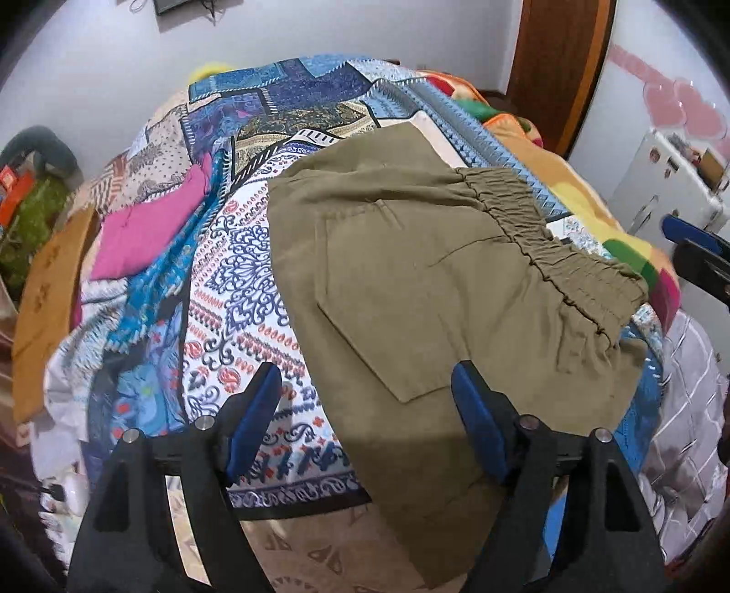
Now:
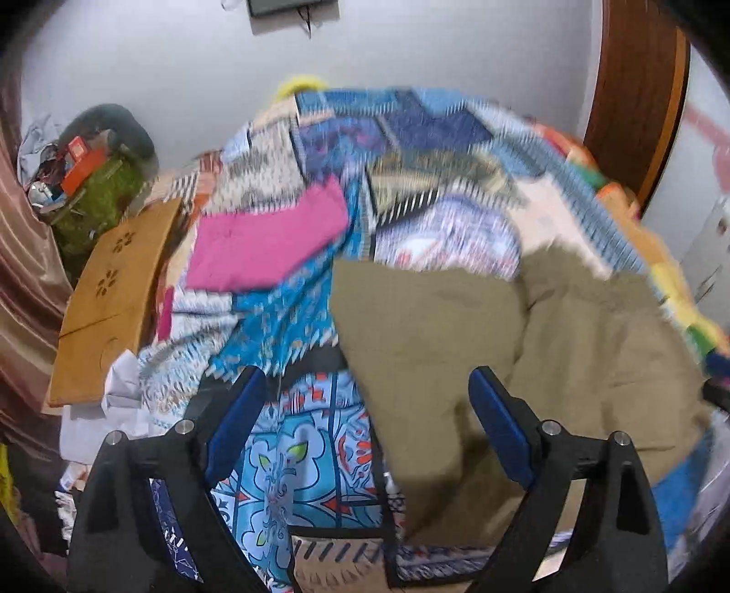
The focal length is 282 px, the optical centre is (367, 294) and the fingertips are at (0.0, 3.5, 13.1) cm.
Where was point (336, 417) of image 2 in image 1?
[164, 353]
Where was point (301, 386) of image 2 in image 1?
[150, 335]
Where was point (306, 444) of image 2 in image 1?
[151, 383]
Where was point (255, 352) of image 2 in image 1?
[137, 320]
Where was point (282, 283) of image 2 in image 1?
[159, 257]
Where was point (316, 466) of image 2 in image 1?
[156, 401]
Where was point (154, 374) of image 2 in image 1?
[72, 360]
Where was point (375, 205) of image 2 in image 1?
[233, 170]
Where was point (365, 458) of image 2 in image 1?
[174, 384]
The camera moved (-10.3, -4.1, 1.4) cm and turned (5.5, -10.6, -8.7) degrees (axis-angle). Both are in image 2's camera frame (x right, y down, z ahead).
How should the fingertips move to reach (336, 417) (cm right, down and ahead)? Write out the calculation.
Same point in image 1: (164, 353)
Lens distortion: too large to triangulate
Depth ~ 17.4 cm
Right of the camera ~ -2.1 cm
Down from the camera ~ 8.2 cm
Offset = (right, down, depth) - fingertips = (-2.1, 8.2, 17.4) - (0.0, 3.5, 13.1) = (-2.1, 4.7, 4.3) cm
Between the fingers? no
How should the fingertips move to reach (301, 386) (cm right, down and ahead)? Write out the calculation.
Same point in image 1: (150, 335)
Lens distortion: too large to triangulate
Depth ~ 20.2 cm
Right of the camera ~ -5.0 cm
Down from the camera ~ 7.0 cm
Offset = (right, down, depth) - fingertips = (-5.0, 7.0, 20.2) - (0.0, 3.5, 13.1) = (-5.0, 3.5, 7.1) cm
Between the fingers? no
